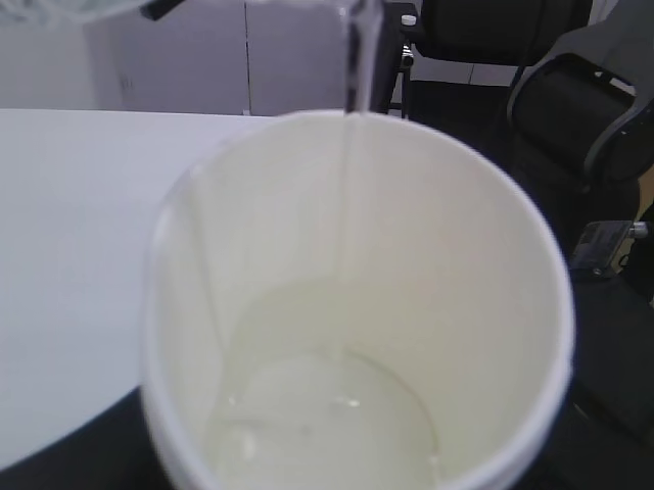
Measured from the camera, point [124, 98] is 1662 millimetres away.
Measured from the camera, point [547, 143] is 376 millimetres away.
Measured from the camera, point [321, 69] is 1781 millimetres away.
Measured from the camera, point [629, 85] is 329 millimetres away.
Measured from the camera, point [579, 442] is 72 millimetres away.
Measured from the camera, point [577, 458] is 67 millimetres away.
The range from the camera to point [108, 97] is 1528 millimetres.
